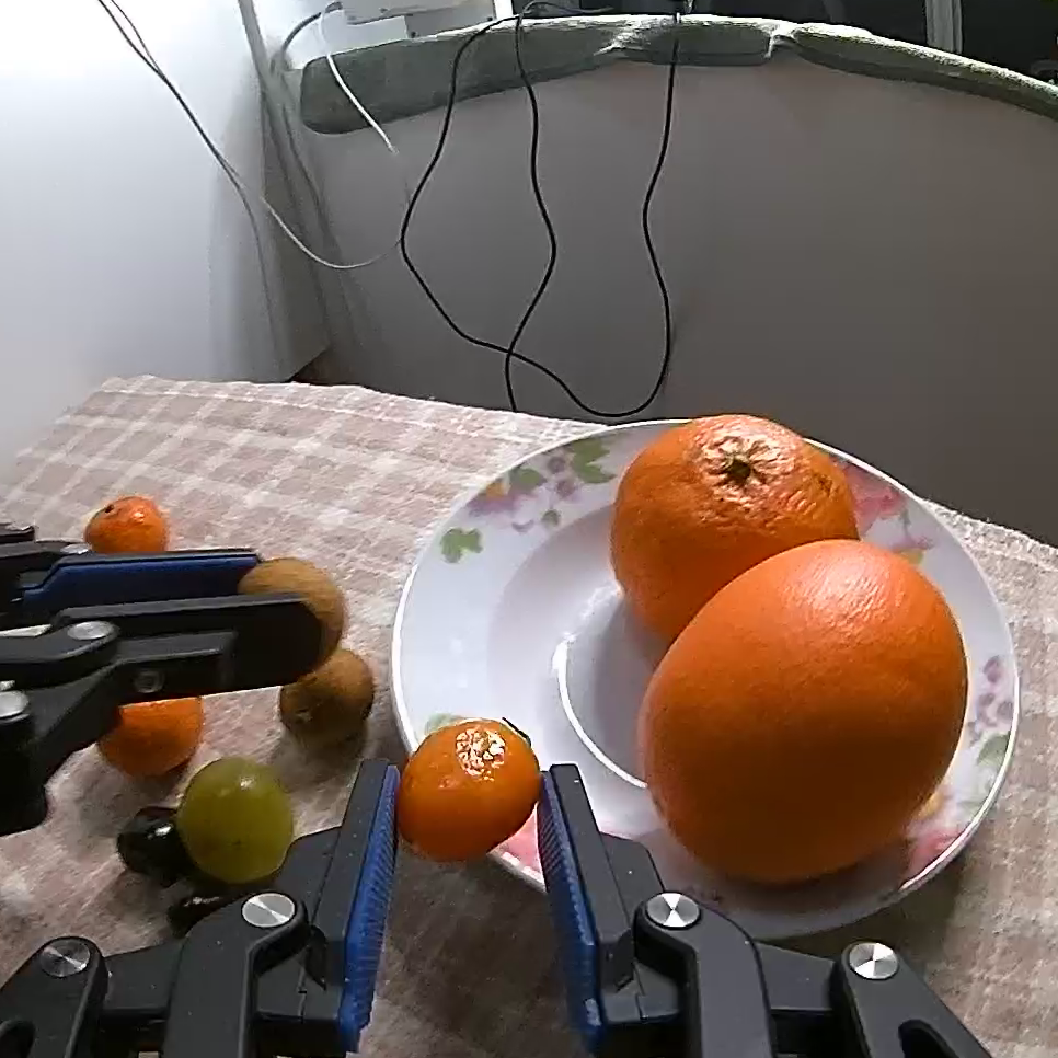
- how wide the small orange fruit at (x=470, y=788) is?
- 2.5 centimetres
- what's the real distance the mandarin at (x=150, y=735) to the small orange fruit at (x=470, y=788)
- 12.3 centimetres
- Which is the far one, the small orange fruit at (x=470, y=788) or the mandarin at (x=150, y=735)?
- the mandarin
